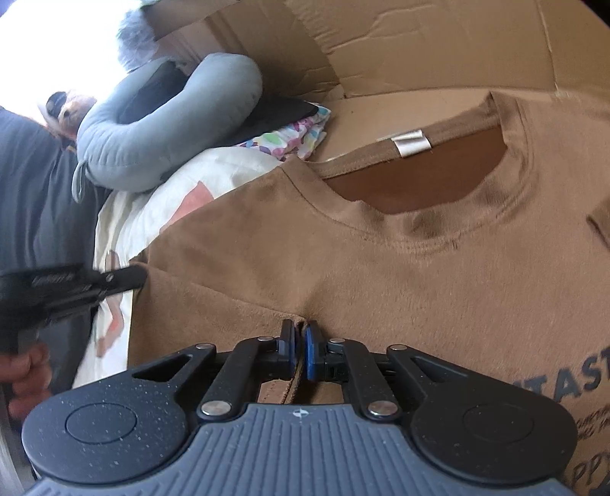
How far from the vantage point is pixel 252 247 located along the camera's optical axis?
217 mm

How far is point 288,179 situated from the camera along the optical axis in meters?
0.229

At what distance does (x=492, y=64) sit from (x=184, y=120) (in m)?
0.348

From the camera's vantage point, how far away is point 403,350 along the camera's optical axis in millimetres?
86

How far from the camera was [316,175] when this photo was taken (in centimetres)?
22.5

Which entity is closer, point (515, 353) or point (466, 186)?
point (515, 353)

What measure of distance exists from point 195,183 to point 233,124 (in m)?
0.091

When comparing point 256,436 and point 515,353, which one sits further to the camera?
point 515,353

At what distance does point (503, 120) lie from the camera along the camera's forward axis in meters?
0.157

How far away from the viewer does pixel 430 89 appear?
0.941 ft

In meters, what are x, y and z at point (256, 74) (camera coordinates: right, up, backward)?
(-0.062, 0.236, -0.305)

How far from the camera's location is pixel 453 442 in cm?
4.1

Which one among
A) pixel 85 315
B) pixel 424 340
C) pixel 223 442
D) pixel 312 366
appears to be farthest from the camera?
pixel 85 315

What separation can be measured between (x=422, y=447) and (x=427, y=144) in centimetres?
20.1

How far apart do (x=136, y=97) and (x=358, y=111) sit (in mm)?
319

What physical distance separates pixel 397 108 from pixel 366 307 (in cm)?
26.7

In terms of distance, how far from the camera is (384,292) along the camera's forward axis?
149mm

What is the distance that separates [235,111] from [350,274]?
0.792 ft

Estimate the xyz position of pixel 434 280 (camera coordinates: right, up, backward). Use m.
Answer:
(0.067, -0.011, -0.137)

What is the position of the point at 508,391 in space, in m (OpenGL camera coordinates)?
(0.052, -0.034, -0.053)

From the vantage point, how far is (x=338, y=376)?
9.2cm

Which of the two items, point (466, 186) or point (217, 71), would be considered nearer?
point (466, 186)

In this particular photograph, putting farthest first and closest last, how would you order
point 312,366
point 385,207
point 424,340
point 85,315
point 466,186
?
1. point 85,315
2. point 385,207
3. point 466,186
4. point 424,340
5. point 312,366
